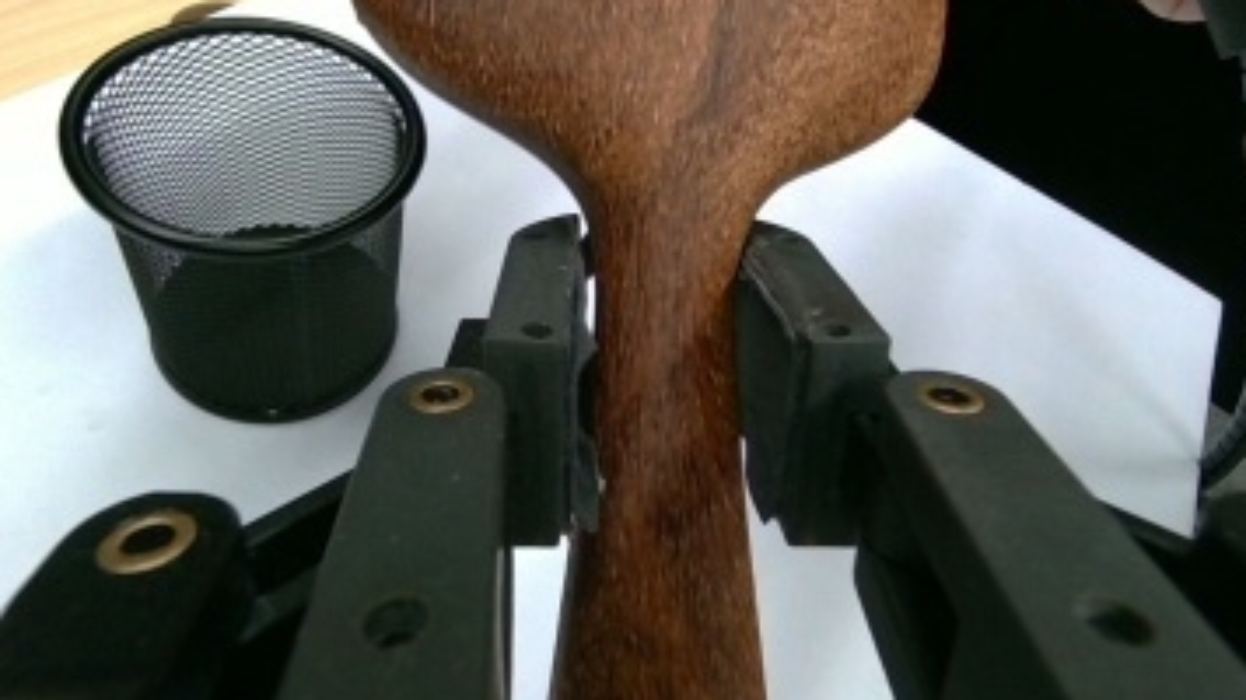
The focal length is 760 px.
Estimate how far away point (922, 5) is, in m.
0.106
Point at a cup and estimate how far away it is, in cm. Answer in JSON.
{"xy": [243, 131], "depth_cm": 25.2}
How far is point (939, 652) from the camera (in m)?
0.065
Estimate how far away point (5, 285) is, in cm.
26.0
